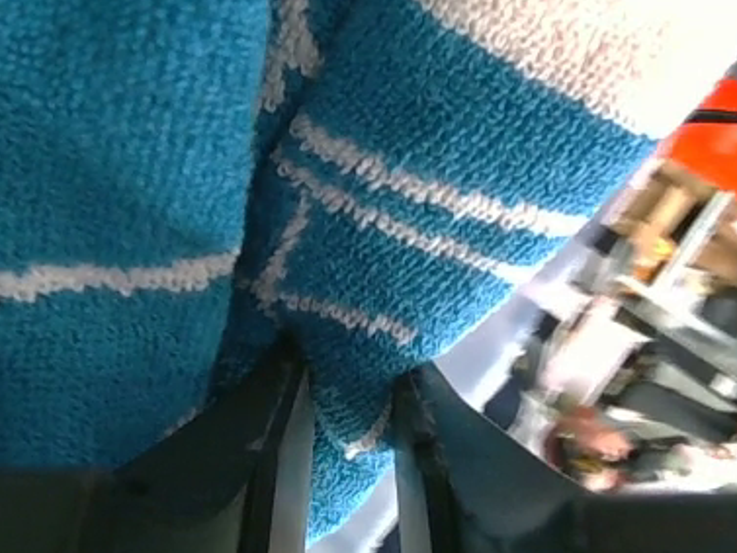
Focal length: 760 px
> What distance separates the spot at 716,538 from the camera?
approximately 3.3 centimetres
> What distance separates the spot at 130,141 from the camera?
approximately 9.2 centimetres
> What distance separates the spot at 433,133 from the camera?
approximately 10.0 centimetres
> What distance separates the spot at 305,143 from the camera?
approximately 10.7 centimetres
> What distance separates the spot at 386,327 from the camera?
approximately 11.6 centimetres
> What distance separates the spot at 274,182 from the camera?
approximately 11.2 centimetres
